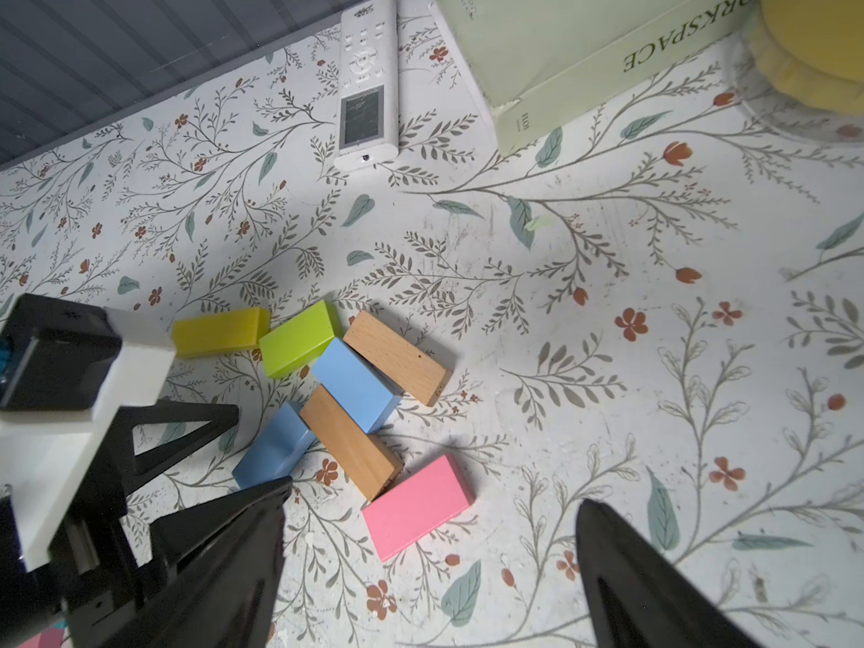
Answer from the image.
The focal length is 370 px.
Laterally, the pink block lies away from the gripper tips by 1.1 cm left.
Depth-wise, along the approach, the pink block lies in front of the fingers by 8.1 cm.
